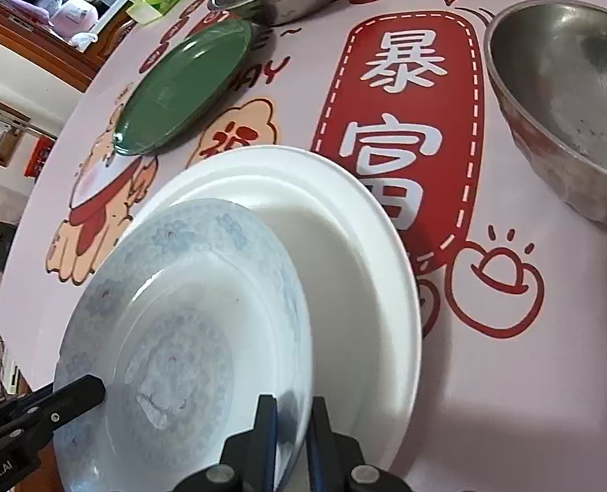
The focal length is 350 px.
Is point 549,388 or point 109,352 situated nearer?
point 549,388

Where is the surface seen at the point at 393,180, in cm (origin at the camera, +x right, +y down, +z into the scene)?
(4.4, -3.4, 16.8)

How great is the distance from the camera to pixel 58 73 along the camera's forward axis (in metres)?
1.064

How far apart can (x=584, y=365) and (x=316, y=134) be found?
7.20 inches

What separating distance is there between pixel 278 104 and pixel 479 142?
5.46 inches

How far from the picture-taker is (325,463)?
0.247 ft

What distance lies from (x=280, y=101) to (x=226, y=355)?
17.6 cm

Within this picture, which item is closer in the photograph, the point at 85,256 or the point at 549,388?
the point at 549,388

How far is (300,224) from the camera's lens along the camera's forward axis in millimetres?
166

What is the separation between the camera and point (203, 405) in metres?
0.146

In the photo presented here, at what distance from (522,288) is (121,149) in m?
0.337

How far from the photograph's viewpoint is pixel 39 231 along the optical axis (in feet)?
1.377

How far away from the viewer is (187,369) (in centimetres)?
15.9

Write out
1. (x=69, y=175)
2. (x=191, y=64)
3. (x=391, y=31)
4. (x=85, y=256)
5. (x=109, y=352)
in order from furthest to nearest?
1. (x=69, y=175)
2. (x=191, y=64)
3. (x=85, y=256)
4. (x=391, y=31)
5. (x=109, y=352)

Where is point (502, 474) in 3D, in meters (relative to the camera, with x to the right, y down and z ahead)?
(0.078, 0.081, 0.095)

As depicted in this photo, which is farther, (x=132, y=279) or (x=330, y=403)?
(x=132, y=279)

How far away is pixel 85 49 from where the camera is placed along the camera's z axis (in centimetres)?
111.4

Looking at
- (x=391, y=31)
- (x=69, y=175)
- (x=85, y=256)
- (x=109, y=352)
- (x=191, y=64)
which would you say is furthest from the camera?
(x=69, y=175)

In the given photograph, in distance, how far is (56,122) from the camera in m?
1.406

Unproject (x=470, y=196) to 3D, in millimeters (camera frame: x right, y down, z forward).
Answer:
(76, -25, 146)

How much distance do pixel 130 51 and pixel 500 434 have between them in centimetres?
75.2

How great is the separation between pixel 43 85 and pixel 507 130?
5.796ft

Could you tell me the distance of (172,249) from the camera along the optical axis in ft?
0.598
